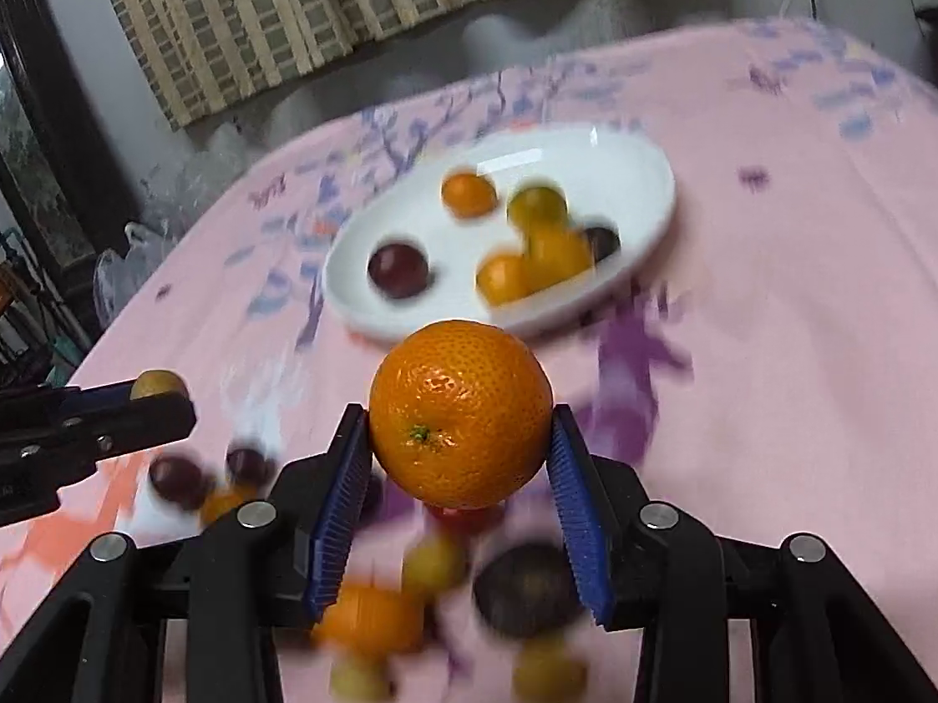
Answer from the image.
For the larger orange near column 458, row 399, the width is 1.6 in.
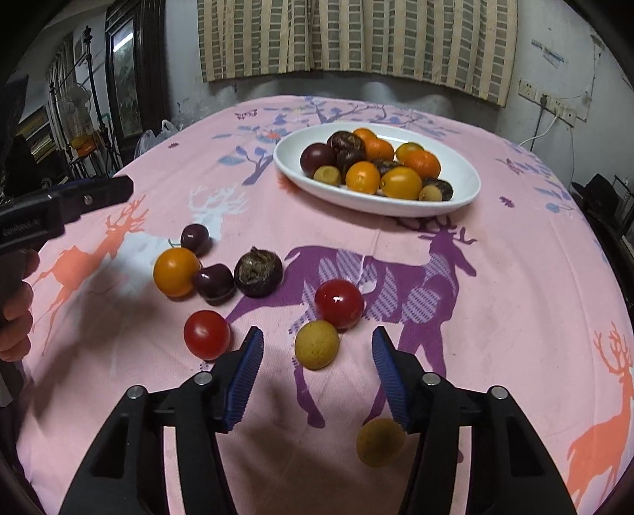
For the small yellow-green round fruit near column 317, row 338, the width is 1.0 in.
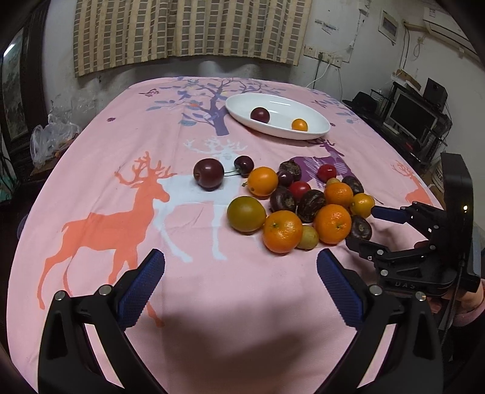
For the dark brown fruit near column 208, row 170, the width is 1.6 in.
